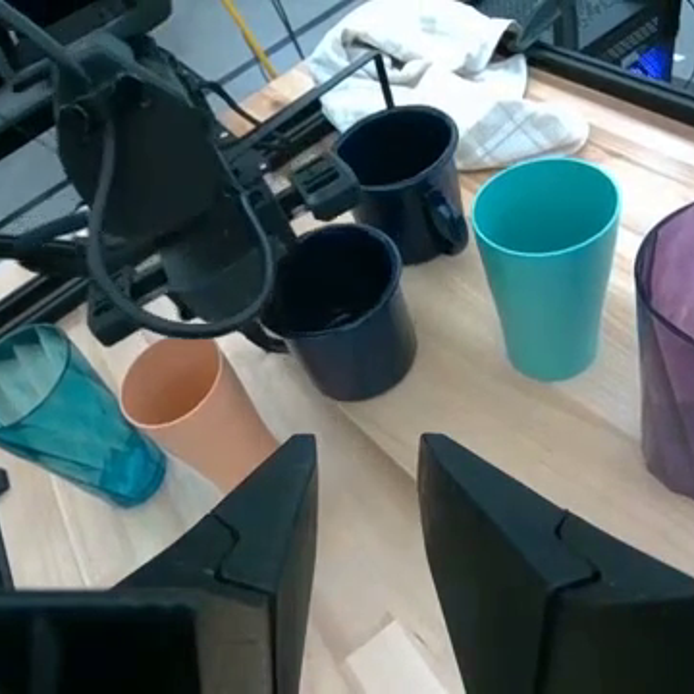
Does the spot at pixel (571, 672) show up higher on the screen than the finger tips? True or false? false
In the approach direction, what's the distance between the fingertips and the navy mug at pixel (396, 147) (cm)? 43.7 cm
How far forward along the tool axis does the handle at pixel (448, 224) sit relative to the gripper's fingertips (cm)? 37.6 cm
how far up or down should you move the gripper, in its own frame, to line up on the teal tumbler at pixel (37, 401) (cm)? down by 13.2 cm
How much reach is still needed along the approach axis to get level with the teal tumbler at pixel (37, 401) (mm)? 303 mm
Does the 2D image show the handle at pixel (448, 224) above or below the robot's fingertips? above
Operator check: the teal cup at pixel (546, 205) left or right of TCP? right
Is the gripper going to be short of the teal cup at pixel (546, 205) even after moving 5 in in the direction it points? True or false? true
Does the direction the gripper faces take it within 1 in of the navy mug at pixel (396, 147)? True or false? false
